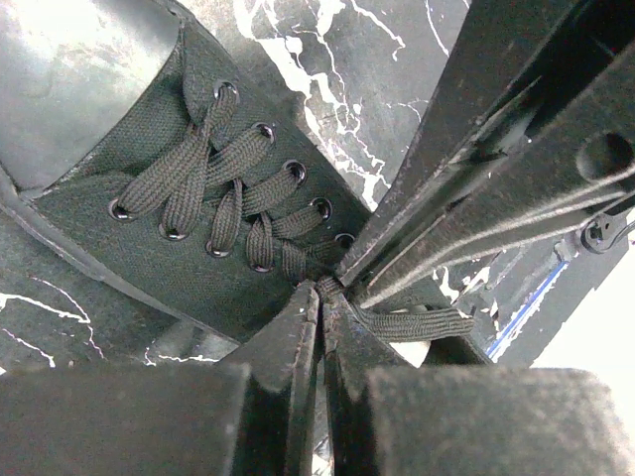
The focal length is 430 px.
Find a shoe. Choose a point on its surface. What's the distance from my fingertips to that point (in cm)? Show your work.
Where the fingertips would meet: at (319, 293), depth ≈ 14.9 cm
Shoe: at (143, 161), depth ≈ 12.9 cm
Ahead = object depth - fingertip depth = 12.9 - 14.9 = -2.0 cm
Right of the fingertips ≈ -5.3 cm
Down from the fingertips ≈ -4.2 cm
Straight-line distance = √(ahead² + right² + down²) = √((-2.0)² + (-5.3)² + (-4.2)²) = 7.1 cm
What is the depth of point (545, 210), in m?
0.09
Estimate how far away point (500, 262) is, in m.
0.31
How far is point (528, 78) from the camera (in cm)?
8.6
